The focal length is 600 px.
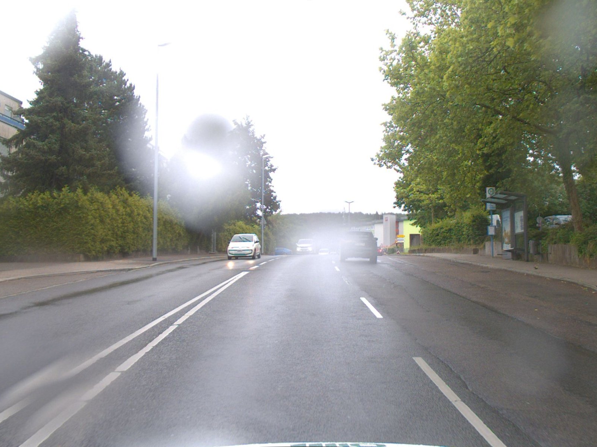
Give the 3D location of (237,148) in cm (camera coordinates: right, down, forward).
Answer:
(-705, -827, 6987)

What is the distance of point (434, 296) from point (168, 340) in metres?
7.13

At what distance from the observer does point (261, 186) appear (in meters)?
70.1

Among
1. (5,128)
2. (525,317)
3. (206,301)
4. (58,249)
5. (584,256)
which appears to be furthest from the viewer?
(5,128)

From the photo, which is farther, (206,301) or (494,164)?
(494,164)

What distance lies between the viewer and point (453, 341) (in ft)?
26.0

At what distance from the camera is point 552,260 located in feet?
78.9

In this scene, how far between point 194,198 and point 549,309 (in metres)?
34.5

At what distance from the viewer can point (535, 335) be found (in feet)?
27.9

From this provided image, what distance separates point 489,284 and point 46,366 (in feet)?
41.9

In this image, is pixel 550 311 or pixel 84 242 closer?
pixel 550 311

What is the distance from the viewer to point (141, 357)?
22.2 ft

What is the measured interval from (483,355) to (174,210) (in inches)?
1402

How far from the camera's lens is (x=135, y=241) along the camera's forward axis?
3221 cm

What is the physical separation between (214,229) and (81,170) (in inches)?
923

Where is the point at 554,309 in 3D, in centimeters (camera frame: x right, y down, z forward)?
(473, 152, 1107)

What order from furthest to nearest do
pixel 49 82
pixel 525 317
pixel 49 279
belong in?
pixel 49 82
pixel 49 279
pixel 525 317

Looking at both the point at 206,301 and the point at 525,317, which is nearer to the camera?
the point at 525,317

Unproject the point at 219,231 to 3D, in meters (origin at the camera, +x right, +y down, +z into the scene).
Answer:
(-7.06, 0.70, 54.08)

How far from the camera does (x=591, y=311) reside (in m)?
11.1

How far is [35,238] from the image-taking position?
25526mm

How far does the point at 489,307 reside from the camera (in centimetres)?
1166

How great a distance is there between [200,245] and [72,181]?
20664 millimetres
